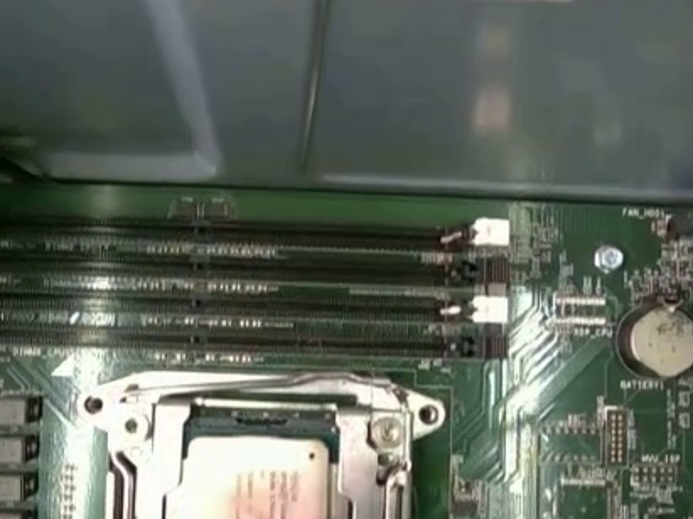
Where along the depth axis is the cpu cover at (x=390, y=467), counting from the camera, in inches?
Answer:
7.1 in.
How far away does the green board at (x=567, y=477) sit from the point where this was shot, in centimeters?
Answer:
19.0 cm.
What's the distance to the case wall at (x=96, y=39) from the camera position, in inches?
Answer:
4.6 in.
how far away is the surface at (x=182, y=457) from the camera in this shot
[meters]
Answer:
0.174 m.
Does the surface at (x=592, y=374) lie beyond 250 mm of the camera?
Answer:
Nope.
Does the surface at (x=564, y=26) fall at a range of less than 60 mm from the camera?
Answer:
Nope.
